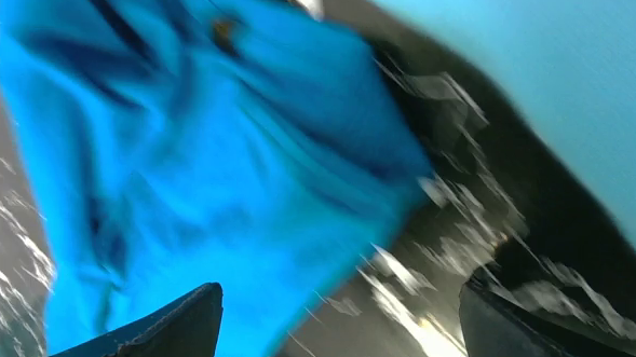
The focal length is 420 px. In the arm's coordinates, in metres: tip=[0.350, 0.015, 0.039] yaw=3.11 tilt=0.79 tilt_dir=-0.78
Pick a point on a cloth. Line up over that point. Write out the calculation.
Cloth: at (247, 162)
Where the gripper would land: (383, 266)
Gap right in the picture ≈ -0.063 m
Gap up in the picture ≈ 0.037 m
Picture right, in the arm's axes = (cos(yaw), sin(yaw)) = (cos(3.11), sin(3.11)) = (-1.000, 0.032)
Picture up, in the arm's axes = (-sin(yaw), cos(yaw)) = (-0.032, -1.000)
Move = gap right * picture right + gap up * picture up = -0.063 * (-1.000, 0.032) + 0.037 * (-0.032, -1.000) = (0.062, -0.039) m
New position = tip + move = (0.350, 0.015) + (0.062, -0.039) = (0.412, -0.024) m
Length of the move = sqrt(0.062^2 + (-0.039)^2) = 0.073 m
Already lined up (within 0.02 m)? 0.073 >= 0.02, so no
